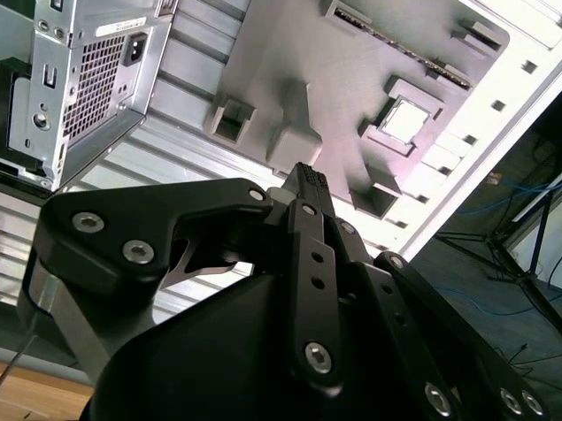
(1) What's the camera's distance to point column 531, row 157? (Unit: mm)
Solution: About 1266 mm.
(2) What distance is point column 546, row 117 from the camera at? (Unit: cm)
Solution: About 116.5 cm.
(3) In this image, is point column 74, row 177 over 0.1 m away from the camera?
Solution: Yes.
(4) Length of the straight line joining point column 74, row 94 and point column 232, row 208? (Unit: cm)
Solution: About 13.8 cm.
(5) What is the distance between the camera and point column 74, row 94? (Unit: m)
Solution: About 0.185 m.
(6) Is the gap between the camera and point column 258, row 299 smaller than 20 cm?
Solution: Yes.
